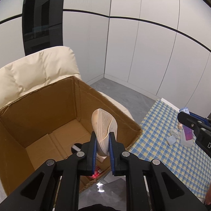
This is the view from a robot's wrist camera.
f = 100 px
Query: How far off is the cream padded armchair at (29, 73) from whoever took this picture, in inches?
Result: About 14 in.
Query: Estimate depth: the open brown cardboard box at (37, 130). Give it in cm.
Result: Looks like 30 cm.
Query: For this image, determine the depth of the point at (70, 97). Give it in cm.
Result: It's roughly 35 cm from the lens.
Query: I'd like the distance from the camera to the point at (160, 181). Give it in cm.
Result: The camera is 4 cm from the point at (160, 181).
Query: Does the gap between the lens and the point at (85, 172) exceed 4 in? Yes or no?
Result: no
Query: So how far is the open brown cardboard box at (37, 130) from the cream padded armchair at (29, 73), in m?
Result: It comes to 0.27 m.
